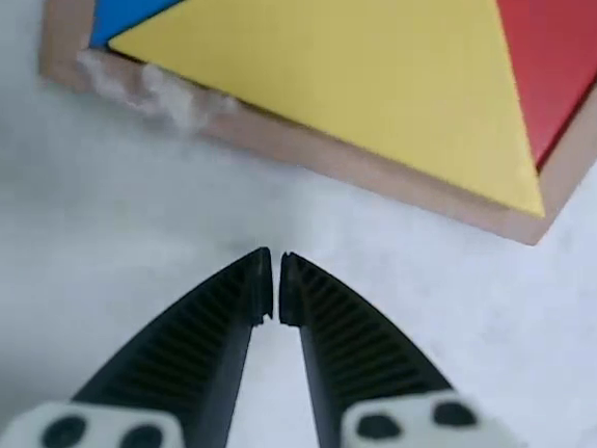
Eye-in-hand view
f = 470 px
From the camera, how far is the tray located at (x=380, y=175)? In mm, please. 122 mm
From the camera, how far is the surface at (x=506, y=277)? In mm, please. 137 mm
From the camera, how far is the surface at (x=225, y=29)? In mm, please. 104 mm
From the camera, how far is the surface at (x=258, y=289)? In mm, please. 119 mm
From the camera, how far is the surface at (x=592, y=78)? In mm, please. 109 mm
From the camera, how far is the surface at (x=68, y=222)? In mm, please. 133 mm
